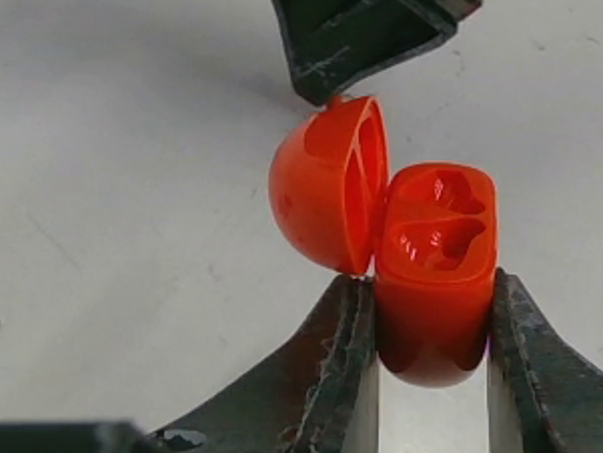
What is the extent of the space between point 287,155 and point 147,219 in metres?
0.14

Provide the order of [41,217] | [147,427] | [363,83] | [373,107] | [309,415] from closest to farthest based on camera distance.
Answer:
1. [309,415]
2. [373,107]
3. [147,427]
4. [41,217]
5. [363,83]

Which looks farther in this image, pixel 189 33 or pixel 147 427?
pixel 189 33

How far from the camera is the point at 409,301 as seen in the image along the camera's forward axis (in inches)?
4.94

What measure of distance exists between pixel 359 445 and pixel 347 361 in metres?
0.01

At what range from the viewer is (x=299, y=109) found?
0.30 meters

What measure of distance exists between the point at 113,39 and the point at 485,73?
5.94 inches

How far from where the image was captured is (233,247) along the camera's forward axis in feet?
0.88

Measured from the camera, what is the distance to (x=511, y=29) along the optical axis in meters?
0.35

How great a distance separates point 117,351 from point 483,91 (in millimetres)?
179

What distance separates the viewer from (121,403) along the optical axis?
23.7 cm

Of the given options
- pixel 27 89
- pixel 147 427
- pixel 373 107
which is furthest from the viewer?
pixel 27 89

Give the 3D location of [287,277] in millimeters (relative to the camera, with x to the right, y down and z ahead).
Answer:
(-4, 17, 265)

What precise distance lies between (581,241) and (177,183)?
0.493ft

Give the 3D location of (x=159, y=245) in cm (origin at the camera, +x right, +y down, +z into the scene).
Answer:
(-4.5, 0.6, 26.6)

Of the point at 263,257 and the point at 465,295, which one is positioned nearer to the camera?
the point at 465,295

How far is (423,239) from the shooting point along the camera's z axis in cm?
13.5

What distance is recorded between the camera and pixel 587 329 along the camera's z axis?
26.9 centimetres

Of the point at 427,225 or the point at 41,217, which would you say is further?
the point at 41,217

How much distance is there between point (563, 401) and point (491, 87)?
10.27 inches

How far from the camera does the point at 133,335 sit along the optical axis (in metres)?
0.25

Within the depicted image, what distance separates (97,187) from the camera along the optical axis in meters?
0.28

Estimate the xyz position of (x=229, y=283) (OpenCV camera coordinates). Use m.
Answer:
(-0.022, 0.018, 0.262)
